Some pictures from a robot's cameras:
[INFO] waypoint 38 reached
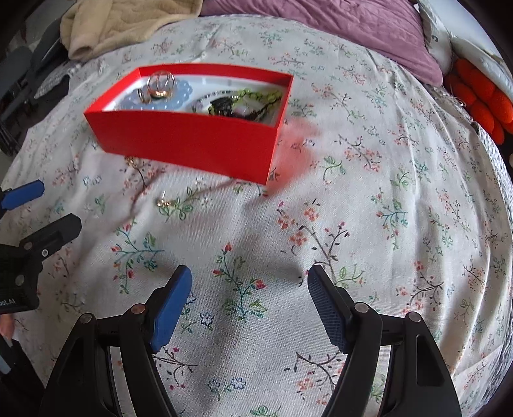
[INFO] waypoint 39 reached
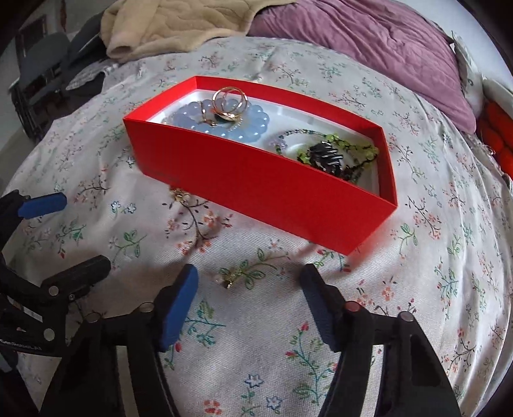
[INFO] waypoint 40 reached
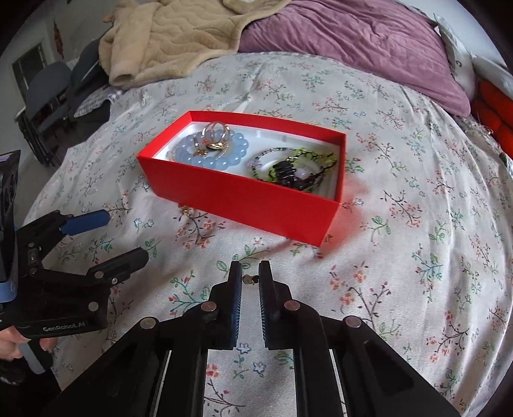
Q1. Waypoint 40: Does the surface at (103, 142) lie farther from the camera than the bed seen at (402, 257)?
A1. yep

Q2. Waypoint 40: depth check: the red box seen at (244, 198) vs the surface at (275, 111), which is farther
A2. the surface at (275, 111)

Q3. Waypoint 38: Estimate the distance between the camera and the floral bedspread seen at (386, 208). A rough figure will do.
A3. 151 mm

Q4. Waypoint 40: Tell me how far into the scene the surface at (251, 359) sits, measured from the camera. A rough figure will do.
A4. 109 mm

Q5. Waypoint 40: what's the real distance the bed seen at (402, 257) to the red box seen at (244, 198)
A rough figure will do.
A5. 149 mm

